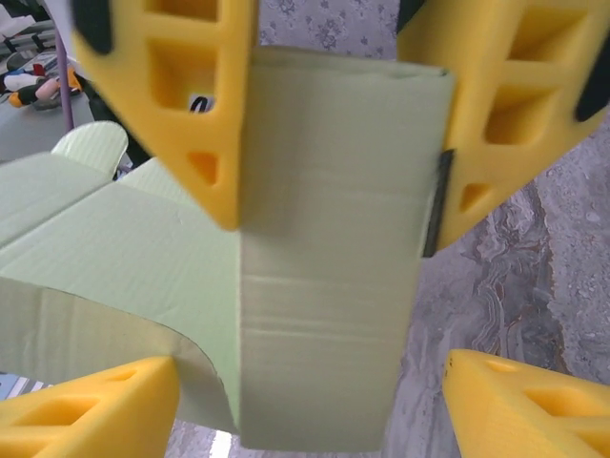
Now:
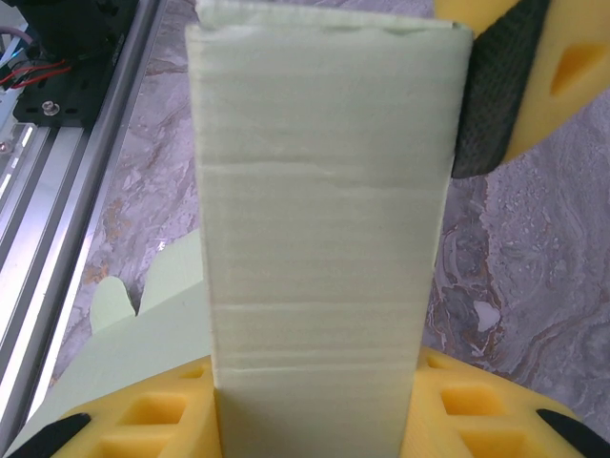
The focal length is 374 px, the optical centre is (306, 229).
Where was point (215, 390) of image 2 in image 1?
moved
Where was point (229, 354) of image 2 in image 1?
moved
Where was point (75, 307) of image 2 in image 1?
hidden
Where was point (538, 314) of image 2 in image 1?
out of view
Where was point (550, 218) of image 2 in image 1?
out of view
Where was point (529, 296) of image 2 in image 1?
out of view
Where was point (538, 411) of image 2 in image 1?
on the gripper
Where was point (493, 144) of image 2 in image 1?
moved
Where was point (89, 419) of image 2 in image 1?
on the gripper
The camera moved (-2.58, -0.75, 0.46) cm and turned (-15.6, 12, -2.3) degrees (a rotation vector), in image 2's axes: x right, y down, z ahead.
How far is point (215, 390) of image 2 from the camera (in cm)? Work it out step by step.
In image 1: it moved, so can't triangulate
Depth by eye ≈ 7.1 cm
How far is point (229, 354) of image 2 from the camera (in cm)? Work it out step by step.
In image 1: it moved, so can't triangulate
Depth by eye ≈ 6.7 cm
